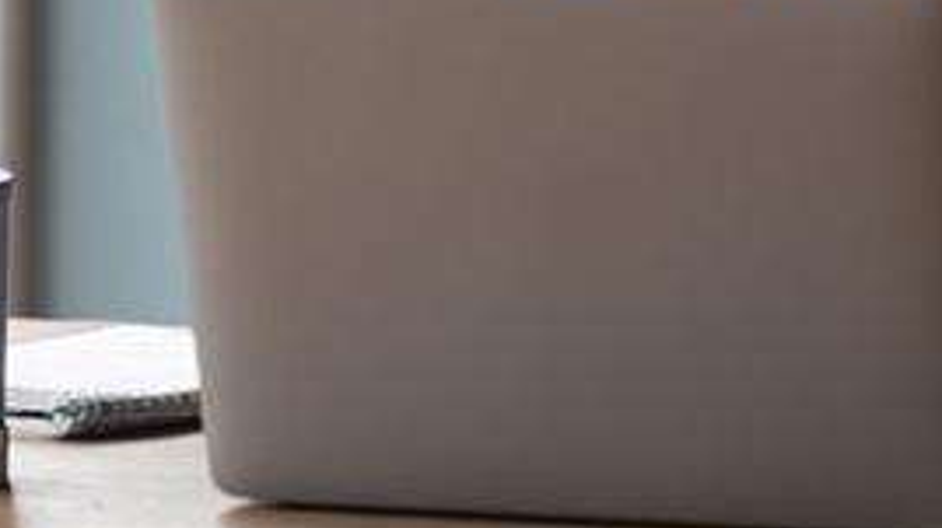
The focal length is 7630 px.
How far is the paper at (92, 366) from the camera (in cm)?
362.2
